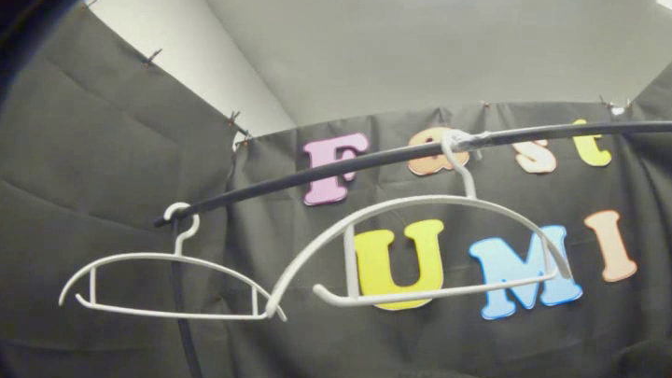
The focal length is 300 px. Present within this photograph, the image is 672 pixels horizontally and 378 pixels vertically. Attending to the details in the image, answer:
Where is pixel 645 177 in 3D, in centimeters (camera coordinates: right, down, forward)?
(109.4, -11.0, 64.9)

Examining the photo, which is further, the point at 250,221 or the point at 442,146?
the point at 250,221

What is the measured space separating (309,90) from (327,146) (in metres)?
1.625

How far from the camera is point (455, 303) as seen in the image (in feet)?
2.484

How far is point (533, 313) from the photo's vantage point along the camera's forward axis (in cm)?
65.3

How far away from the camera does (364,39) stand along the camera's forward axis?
6.819ft

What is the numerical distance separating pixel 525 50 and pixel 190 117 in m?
2.300

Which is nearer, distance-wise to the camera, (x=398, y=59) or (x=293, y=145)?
(x=293, y=145)

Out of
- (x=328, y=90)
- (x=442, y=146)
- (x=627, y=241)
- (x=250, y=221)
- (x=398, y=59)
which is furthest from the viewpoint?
(x=328, y=90)

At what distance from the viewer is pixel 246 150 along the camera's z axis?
56.22 inches

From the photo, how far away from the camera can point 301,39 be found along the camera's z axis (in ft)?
6.968

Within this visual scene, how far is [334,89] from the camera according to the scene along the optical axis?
8.606 ft

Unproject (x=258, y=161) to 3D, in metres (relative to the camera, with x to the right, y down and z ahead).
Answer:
(-0.368, -0.149, 1.366)

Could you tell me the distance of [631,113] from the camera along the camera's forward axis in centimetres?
79.4

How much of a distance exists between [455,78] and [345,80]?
942mm

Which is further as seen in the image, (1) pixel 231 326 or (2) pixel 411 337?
(1) pixel 231 326

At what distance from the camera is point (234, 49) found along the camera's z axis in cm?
208.5

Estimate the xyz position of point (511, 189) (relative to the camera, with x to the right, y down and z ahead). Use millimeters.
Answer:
(598, -12, 898)

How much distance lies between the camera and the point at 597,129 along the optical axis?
270 millimetres

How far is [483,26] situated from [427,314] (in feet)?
7.154

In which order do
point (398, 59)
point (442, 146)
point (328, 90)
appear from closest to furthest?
point (442, 146) < point (398, 59) < point (328, 90)

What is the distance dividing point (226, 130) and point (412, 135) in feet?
2.976

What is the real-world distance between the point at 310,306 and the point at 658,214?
1281mm
